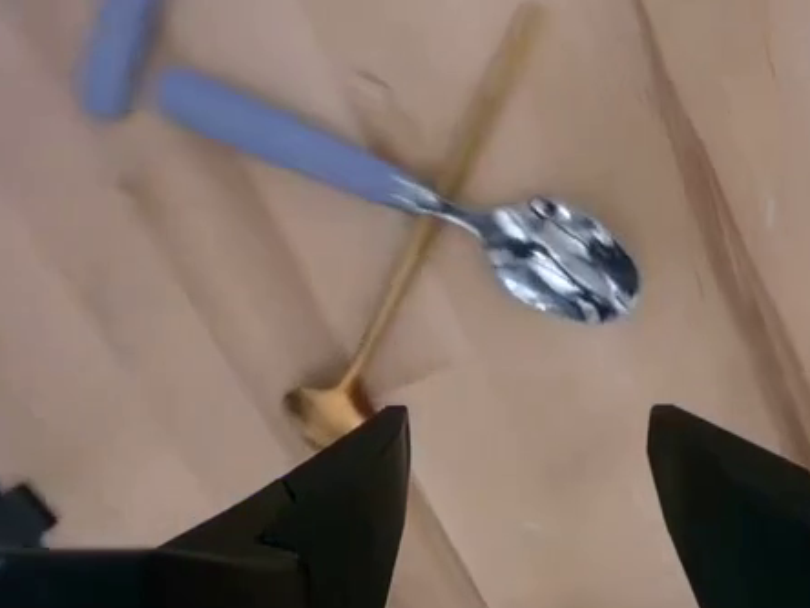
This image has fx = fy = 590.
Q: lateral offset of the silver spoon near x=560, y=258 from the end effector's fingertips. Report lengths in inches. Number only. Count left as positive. -0.6
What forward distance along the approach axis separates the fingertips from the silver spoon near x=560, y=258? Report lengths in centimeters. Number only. 9.1
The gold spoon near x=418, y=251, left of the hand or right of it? left
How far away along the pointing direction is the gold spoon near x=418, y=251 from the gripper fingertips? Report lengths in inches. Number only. 3.9
